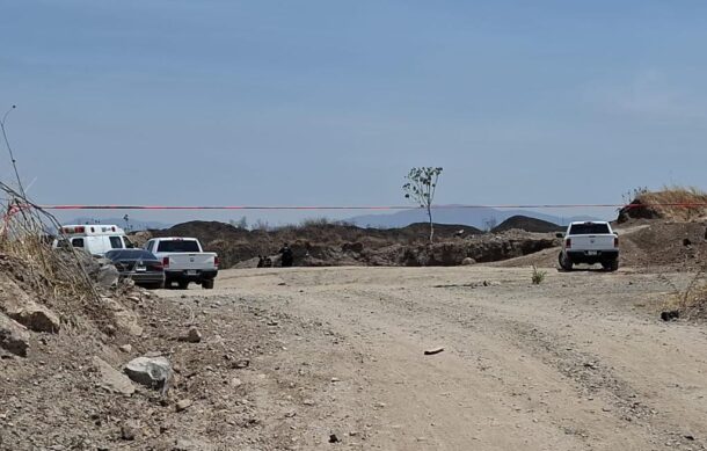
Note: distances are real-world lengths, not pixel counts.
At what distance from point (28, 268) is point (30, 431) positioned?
2796 millimetres

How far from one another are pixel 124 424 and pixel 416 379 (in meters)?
3.23

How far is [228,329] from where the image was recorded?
1102 centimetres

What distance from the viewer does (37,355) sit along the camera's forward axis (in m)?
7.37

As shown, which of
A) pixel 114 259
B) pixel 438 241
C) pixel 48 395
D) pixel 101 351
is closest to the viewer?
pixel 48 395

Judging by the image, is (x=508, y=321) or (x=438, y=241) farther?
(x=438, y=241)

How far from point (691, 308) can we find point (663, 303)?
4.36 ft

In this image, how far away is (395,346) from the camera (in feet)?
35.3

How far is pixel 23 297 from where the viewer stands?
7.98 meters

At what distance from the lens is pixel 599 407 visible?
8.32m

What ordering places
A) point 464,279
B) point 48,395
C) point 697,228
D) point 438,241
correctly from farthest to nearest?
point 438,241, point 697,228, point 464,279, point 48,395

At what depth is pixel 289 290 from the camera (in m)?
22.6

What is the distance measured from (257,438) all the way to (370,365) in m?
2.61

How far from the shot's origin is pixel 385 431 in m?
7.50

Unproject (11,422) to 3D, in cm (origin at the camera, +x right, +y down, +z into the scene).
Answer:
(-225, 130, 626)

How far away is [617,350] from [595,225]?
21233 mm

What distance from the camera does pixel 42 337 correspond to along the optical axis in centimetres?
768

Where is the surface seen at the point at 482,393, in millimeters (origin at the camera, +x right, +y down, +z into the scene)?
(1179, 1533, 8688)

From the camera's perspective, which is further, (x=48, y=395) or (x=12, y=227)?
(x=12, y=227)

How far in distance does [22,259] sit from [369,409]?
351cm

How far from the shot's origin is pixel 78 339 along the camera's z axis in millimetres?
8156

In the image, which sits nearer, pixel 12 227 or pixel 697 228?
pixel 12 227

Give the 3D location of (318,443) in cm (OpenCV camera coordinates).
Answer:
(-27, 164, 718)
